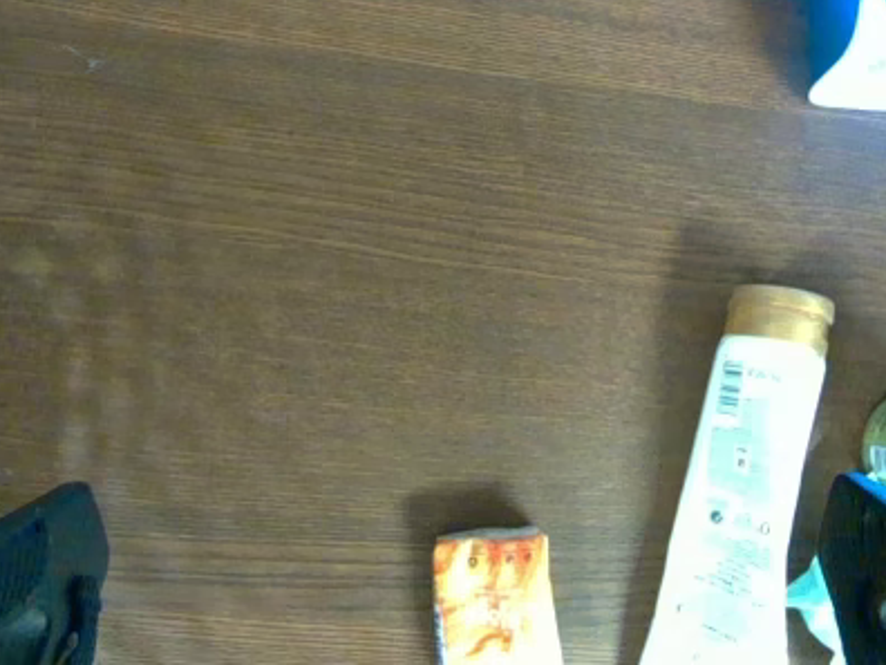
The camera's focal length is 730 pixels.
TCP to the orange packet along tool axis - 150 millimeters
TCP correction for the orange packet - Right: 14 millimeters / down: 220 millimeters
